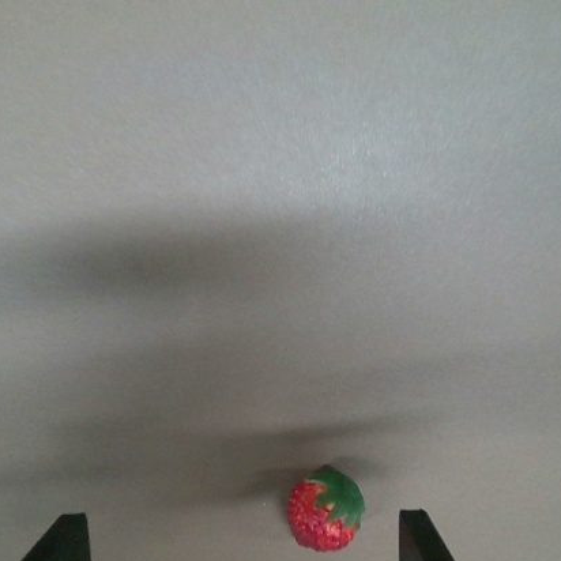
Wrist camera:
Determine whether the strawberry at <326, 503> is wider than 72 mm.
no

